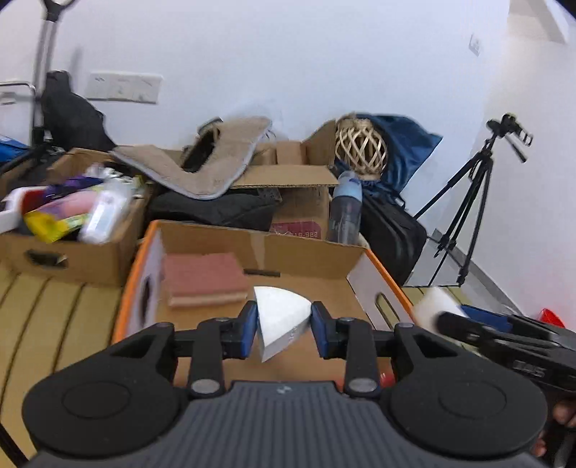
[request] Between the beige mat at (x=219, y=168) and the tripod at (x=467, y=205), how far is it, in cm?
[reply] 97.5 centimeters or so.
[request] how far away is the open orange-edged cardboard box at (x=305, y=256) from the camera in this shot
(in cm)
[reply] It's roughly 40.5 centimeters from the lens.
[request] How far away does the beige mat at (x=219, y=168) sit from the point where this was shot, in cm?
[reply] About 46.7 centimeters.
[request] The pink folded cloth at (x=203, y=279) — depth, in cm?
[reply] Around 31.3 centimeters.
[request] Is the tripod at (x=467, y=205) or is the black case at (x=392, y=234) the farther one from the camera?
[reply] The farther one is the tripod.
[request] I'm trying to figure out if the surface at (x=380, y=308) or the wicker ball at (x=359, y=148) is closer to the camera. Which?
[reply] The surface at (x=380, y=308) is closer.
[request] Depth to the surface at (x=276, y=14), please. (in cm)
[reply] Depth: 61.1 centimeters.
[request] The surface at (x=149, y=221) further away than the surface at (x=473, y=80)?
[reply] No
